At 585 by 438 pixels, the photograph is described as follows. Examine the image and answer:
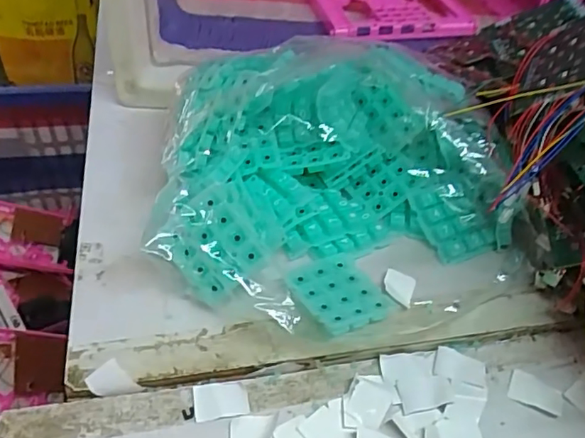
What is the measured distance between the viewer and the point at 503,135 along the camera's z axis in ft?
1.270

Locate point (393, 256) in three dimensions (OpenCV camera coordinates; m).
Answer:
(0.070, 0.026, 0.388)

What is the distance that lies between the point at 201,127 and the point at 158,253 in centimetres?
9.9

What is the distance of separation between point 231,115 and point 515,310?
22.7 centimetres

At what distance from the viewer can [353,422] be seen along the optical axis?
0.305 metres

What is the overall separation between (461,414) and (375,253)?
0.400 ft

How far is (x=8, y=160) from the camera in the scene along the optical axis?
3.466 feet

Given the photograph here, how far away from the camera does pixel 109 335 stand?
329 millimetres

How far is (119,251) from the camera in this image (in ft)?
1.225

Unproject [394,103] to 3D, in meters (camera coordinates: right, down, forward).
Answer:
(0.076, -0.086, 0.419)

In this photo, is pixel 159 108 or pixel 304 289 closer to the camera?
pixel 304 289

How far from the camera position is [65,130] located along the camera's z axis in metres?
1.031

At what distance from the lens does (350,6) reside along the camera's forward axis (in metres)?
0.656

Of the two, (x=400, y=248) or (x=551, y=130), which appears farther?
(x=400, y=248)

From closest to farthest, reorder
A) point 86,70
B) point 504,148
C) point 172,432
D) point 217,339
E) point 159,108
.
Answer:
point 172,432 → point 217,339 → point 504,148 → point 159,108 → point 86,70

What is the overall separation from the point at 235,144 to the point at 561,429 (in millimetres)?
261

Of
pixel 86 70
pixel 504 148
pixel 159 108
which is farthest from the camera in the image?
pixel 86 70

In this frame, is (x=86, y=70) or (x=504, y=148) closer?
(x=504, y=148)

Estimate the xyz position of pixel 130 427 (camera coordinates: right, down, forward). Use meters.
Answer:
(-0.086, 0.111, 0.300)

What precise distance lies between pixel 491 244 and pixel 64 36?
1.444 m

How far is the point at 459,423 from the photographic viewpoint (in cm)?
30.6

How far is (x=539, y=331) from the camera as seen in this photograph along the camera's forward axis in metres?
0.357

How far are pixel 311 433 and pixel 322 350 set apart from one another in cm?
4.8
